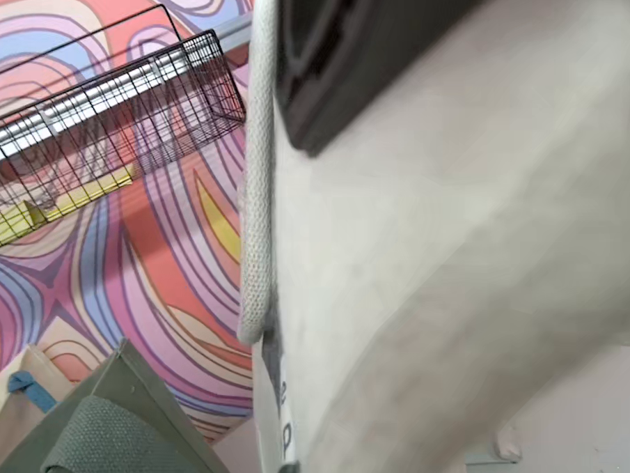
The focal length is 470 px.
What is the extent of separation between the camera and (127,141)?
0.592 meters

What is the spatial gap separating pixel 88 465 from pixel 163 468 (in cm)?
4.4

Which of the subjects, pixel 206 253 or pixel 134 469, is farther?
pixel 206 253

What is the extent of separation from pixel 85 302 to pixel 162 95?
0.269 meters

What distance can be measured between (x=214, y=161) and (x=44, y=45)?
0.234 m

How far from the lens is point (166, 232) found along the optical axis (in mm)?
634

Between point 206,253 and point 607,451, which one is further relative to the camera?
point 206,253

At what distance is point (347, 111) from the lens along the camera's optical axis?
0.073 meters

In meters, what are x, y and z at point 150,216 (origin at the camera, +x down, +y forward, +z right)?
(-0.025, 0.623, -0.221)

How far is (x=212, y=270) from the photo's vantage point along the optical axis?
2.183 feet

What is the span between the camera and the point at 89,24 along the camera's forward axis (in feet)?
1.814

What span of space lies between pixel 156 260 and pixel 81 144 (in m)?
0.166

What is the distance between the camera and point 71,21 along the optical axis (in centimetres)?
54.5

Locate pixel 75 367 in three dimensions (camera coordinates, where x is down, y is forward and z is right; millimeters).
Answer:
(159, 608, -312)

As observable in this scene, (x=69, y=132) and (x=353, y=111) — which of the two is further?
(x=69, y=132)

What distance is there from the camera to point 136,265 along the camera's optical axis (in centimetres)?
62.4

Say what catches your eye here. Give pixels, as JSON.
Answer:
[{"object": "canvas bag", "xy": [507, 194]}]

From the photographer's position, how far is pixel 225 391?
2.265 ft
